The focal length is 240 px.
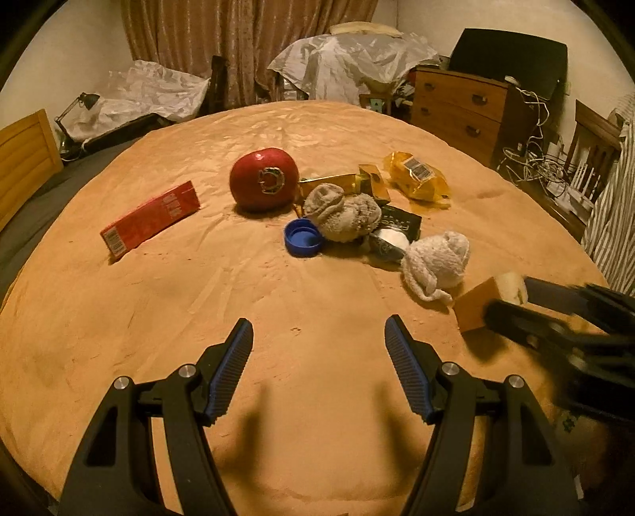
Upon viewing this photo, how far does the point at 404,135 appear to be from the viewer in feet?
1.835

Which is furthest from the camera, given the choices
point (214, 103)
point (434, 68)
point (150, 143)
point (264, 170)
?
point (214, 103)

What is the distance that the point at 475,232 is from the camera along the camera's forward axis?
0.241 meters

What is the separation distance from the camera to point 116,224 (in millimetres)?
199

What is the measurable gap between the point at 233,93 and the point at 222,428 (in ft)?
8.028

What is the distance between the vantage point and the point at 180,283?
7.54 inches

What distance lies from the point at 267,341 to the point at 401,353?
0.324 feet

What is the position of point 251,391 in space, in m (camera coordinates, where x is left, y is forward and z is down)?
(0.044, 0.132, 0.081)

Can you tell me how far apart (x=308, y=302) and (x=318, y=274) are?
0.097ft

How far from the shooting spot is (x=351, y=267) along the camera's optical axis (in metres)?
0.208

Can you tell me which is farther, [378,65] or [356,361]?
[378,65]

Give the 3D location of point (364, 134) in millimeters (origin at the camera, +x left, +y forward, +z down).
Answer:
(-108, 542, -314)

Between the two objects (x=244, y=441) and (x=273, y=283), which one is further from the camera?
(x=273, y=283)

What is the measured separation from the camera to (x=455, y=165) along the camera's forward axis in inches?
16.05

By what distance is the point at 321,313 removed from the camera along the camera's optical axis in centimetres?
17.6

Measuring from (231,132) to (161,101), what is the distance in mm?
1436

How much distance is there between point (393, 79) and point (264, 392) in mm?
2025

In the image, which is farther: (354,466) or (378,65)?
(378,65)

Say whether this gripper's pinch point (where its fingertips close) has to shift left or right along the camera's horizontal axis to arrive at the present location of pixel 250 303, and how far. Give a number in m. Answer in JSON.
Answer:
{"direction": "left", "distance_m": 0.054}

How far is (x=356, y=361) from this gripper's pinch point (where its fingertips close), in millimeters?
42

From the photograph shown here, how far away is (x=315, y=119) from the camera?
692 mm

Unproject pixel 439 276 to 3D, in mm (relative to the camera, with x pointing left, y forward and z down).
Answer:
(-89, 168, 11)

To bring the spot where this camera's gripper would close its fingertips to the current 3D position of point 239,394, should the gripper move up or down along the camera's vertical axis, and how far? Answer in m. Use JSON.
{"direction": "down", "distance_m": 0.049}

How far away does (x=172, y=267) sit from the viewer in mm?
203

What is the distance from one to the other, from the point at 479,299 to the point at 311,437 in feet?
0.458

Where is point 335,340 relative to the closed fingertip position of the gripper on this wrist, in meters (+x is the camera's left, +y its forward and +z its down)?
(-0.010, 0.030, 0.020)

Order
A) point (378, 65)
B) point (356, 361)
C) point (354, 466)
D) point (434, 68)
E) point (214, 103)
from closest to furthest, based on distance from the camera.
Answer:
point (354, 466) → point (356, 361) → point (434, 68) → point (378, 65) → point (214, 103)
